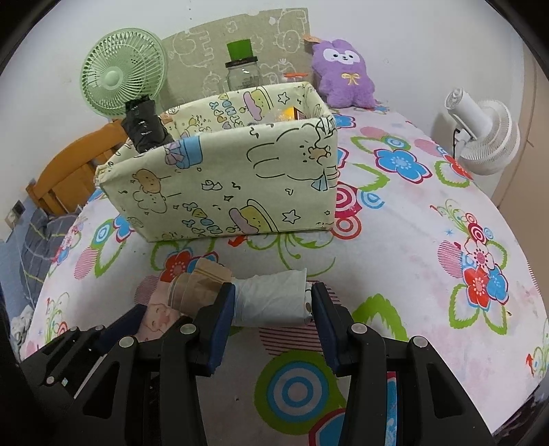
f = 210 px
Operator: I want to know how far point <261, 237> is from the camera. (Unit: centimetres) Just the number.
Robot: 18.4
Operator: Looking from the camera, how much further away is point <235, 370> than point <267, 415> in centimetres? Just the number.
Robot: 2.3
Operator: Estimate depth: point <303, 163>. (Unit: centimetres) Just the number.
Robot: 12.6
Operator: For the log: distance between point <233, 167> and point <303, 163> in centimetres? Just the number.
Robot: 4.5
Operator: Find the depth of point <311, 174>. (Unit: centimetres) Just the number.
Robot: 13.2
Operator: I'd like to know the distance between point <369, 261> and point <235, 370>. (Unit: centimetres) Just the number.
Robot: 12.5
